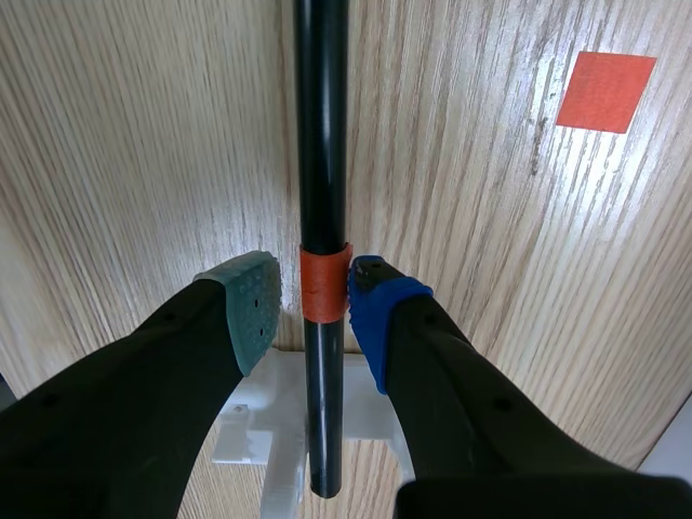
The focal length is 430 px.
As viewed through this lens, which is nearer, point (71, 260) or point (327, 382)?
point (327, 382)

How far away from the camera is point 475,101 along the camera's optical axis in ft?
0.361

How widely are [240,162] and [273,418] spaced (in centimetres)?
8.5

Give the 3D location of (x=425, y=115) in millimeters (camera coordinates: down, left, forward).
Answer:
(-38, -19, 113)

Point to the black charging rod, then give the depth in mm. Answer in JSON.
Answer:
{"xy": [321, 130], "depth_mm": 85}

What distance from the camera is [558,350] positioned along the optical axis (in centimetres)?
15.9

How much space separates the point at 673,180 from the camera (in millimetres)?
120

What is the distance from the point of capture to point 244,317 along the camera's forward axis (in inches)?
3.78

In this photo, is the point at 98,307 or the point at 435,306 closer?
the point at 435,306

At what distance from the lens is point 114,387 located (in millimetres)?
59

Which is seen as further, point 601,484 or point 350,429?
point 350,429

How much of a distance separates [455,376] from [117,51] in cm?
11.1

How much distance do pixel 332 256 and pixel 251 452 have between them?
0.103m

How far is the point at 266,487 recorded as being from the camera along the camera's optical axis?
0.129m

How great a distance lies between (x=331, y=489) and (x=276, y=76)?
12.6cm

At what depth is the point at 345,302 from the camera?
10.5 cm

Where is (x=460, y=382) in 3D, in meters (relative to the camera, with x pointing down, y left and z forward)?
(0.018, -0.015, 0.061)

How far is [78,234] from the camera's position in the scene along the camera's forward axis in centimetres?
13.6
